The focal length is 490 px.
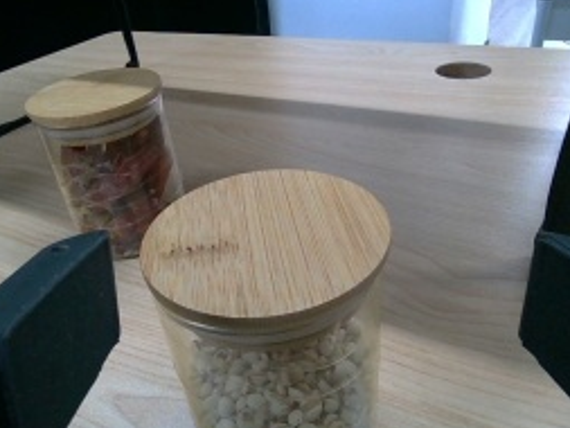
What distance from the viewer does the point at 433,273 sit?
0.235 meters

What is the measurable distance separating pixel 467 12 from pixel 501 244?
1.898 m

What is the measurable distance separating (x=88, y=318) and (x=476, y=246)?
0.690ft

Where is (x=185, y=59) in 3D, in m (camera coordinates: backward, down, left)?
(-0.587, -0.184, 0.119)

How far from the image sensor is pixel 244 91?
476 mm

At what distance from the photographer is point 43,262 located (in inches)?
3.21

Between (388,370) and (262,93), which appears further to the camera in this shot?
(262,93)

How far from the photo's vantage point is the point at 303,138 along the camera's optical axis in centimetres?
37.4

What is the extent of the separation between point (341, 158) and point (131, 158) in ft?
0.496

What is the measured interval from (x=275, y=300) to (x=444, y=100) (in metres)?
0.349

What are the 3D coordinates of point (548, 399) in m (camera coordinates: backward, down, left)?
(-0.174, 0.067, -0.094)

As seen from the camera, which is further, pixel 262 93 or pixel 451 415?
pixel 262 93

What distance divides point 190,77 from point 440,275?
1.268 feet

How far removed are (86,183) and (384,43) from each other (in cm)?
42.2

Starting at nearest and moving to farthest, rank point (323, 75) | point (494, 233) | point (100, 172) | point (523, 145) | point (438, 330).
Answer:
point (438, 330) → point (100, 172) → point (494, 233) → point (523, 145) → point (323, 75)

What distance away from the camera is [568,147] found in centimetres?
19.6

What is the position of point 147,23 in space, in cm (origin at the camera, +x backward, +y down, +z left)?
(-150.8, -58.5, 42.3)

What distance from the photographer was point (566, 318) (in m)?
0.085

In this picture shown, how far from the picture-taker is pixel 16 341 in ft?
0.206

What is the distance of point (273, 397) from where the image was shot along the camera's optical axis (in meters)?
0.125

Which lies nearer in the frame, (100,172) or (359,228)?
(359,228)

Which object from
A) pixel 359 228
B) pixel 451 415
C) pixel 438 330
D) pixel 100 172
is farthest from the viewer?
pixel 100 172

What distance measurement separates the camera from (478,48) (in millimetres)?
516
